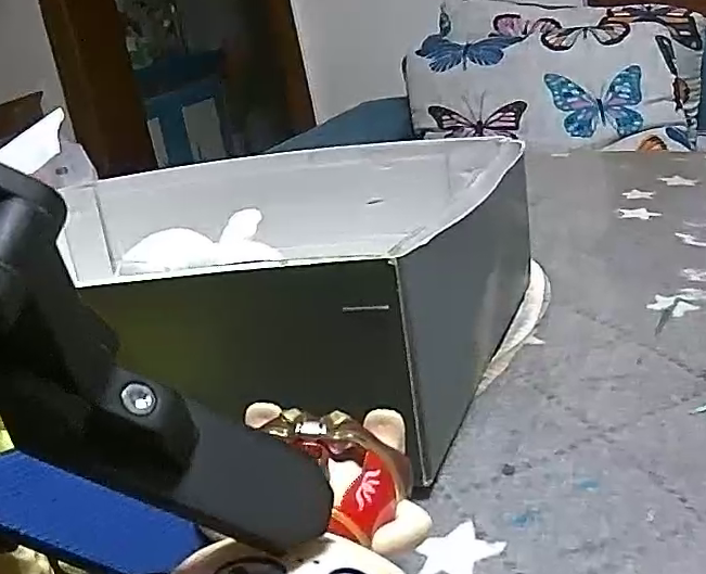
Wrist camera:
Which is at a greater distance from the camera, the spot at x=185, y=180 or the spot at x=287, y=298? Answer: The spot at x=185, y=180
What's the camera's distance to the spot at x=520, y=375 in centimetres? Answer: Around 29.5 centimeters
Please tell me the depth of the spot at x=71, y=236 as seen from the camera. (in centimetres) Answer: Around 47.6 centimeters
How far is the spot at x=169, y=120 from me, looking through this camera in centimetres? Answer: Around 341.6 centimeters
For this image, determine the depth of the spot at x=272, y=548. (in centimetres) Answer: Around 12.0 centimeters
